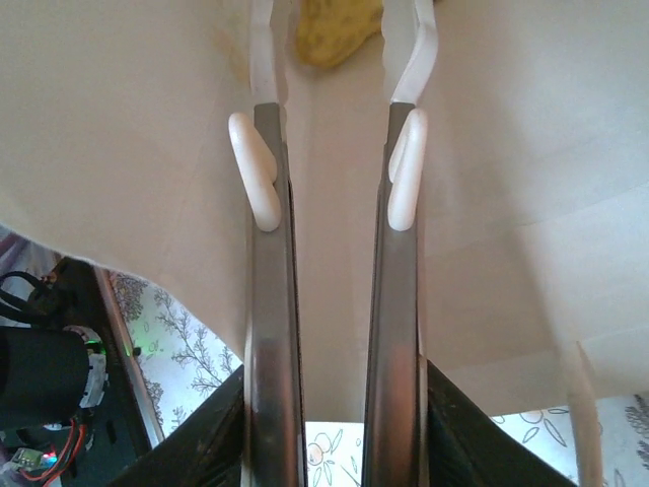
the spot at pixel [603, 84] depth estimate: 6.8 inches.
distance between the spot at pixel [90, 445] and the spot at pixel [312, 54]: 11.2 inches.
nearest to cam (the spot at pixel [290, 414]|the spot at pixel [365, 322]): The spot at pixel [290, 414].
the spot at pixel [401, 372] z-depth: 3.0 inches.
